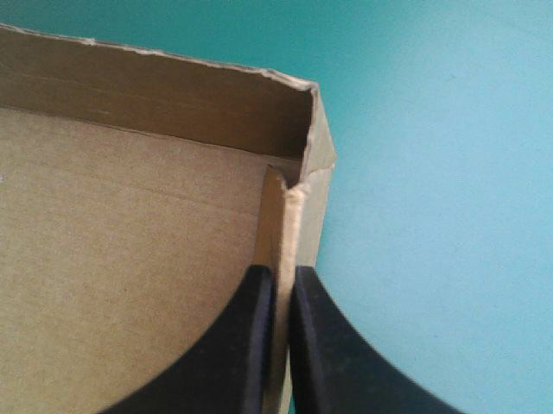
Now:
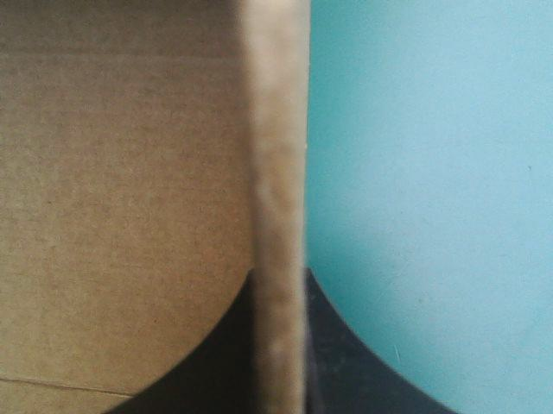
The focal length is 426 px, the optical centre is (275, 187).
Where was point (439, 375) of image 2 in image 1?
out of view
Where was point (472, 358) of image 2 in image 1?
out of view
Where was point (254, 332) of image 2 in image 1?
on the gripper
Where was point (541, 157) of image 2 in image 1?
out of view
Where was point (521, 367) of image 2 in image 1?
out of view
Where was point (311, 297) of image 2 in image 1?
on the gripper
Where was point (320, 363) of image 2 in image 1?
on the gripper
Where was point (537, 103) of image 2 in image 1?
out of view
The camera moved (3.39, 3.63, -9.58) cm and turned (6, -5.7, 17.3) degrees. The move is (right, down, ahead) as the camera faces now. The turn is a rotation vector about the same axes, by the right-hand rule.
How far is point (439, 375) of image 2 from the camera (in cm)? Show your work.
Same point in image 1: out of view, so can't triangulate
Depth by eye ≈ 27.7 cm
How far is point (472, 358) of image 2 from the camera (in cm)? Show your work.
Same point in image 1: out of view, so can't triangulate
Depth by eye ≈ 27.5 cm
